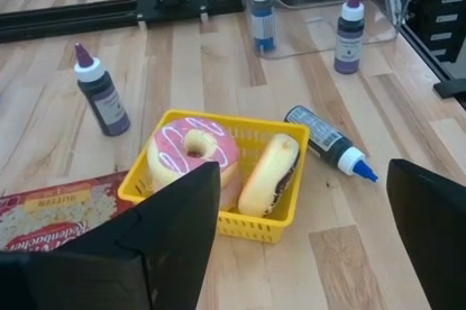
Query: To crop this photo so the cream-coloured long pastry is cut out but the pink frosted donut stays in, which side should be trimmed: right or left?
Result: right
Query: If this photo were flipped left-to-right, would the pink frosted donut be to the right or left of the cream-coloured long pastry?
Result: right
